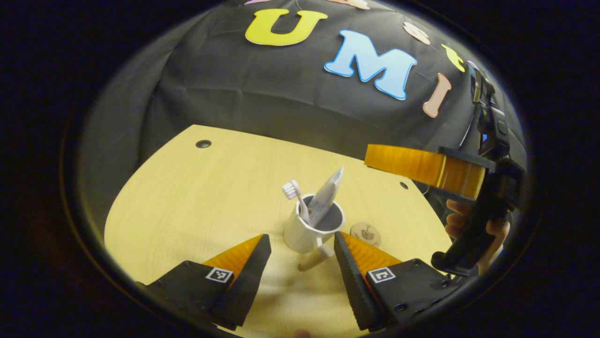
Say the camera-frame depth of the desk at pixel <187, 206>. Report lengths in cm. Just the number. 27.1
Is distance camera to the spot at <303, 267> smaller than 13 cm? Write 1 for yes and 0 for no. 0
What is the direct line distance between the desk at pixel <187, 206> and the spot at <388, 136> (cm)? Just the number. 85.6
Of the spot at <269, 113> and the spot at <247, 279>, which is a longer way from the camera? spot at <269, 113>
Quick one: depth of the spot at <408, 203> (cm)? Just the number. 53.2
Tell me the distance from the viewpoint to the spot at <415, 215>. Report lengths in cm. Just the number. 47.4
